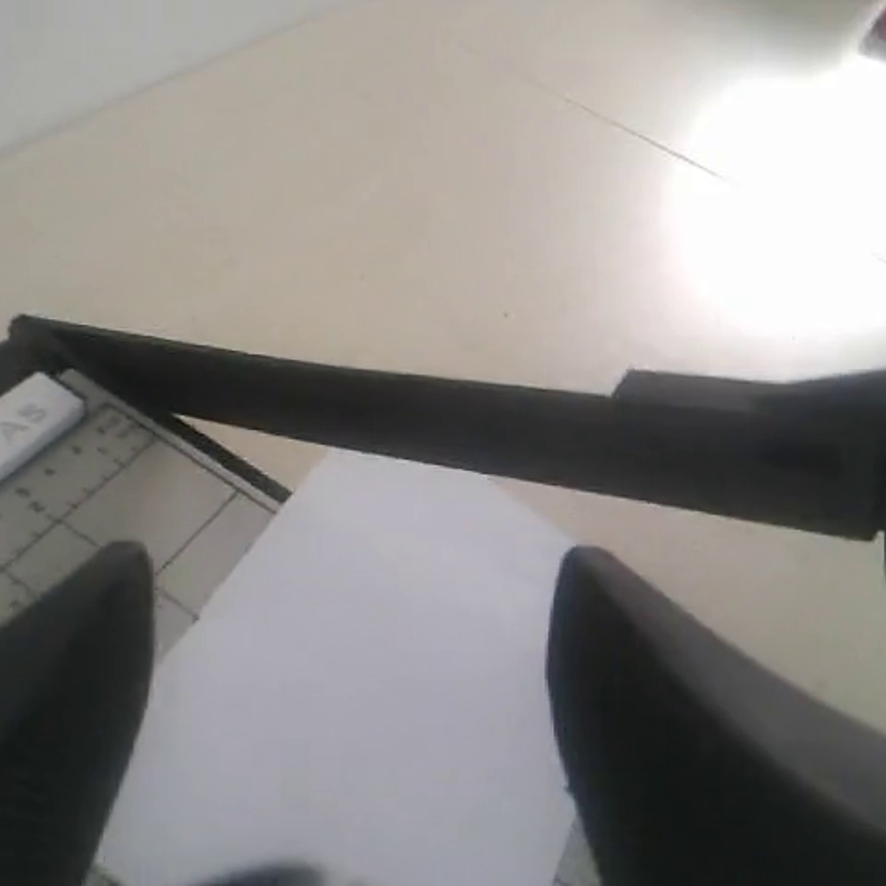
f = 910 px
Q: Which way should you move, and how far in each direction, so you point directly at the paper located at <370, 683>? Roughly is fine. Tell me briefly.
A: That's 0 centimetres left and 8 centimetres down.
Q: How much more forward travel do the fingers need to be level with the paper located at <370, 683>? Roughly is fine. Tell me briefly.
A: Looks like 9 centimetres.
